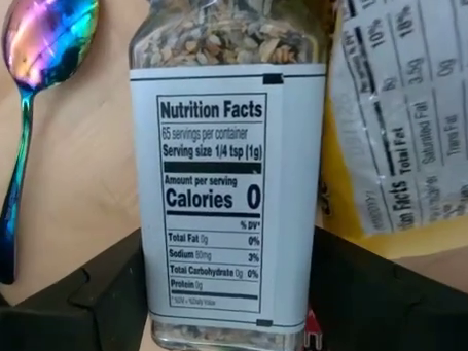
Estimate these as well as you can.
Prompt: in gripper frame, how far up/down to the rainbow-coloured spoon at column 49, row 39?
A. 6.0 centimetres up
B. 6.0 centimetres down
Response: A.

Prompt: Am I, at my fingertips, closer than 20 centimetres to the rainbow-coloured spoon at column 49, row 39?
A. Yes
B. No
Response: A.

